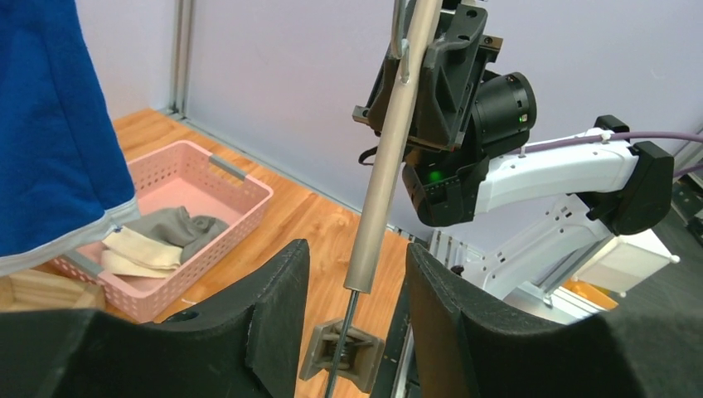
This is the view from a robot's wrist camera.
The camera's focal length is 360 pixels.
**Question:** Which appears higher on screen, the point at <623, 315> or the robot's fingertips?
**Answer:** The robot's fingertips

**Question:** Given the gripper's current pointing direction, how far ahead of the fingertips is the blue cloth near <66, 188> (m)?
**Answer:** 0.053 metres

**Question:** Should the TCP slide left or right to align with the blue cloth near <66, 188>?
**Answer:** Left

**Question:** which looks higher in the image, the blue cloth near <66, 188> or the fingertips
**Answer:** The blue cloth near <66, 188>

